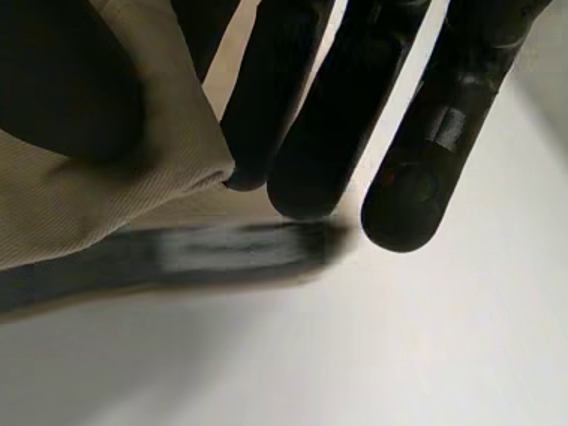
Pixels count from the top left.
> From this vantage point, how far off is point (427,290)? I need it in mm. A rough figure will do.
328 mm.
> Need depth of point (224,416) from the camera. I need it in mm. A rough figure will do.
207 mm.
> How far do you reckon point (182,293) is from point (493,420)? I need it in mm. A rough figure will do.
192 mm.
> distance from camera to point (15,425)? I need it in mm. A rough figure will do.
159 mm.
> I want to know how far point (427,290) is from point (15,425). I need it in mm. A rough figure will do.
229 mm.
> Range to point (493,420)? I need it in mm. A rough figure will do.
314 mm.
